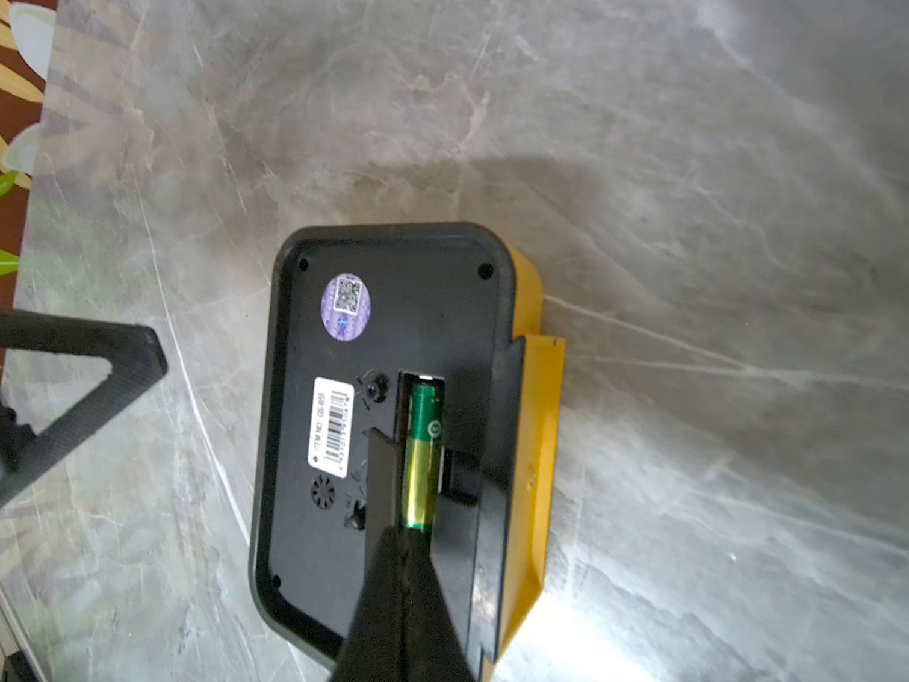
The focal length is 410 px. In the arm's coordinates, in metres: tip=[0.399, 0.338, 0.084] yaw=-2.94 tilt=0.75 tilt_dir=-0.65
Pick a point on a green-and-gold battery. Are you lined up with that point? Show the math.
Green-and-gold battery: pixel (419, 453)
Going straight down, the gripper lands at: (455, 506)
Offset right in the image ≈ -0.011 m
Offset up in the image ≈ 0.013 m
Image right, in the arm's axes = (cos(yaw), sin(yaw)) = (cos(-2.94), sin(-2.94)) = (-0.980, -0.200)
Image up, in the arm's axes = (-sin(yaw), cos(yaw)) = (0.200, -0.980)
Move = offset right × image right + offset up × image up = -0.011 × (-0.980, -0.200) + 0.013 × (0.200, -0.980) = (0.013, -0.011) m
Target = tip + move = (0.399, 0.338) + (0.013, -0.011) = (0.412, 0.327) m
Length of the move = √(0.013² + (-0.011)²) = 0.017 m
Lined up (within 0.02 m)? 0.017 < 0.02, so yes
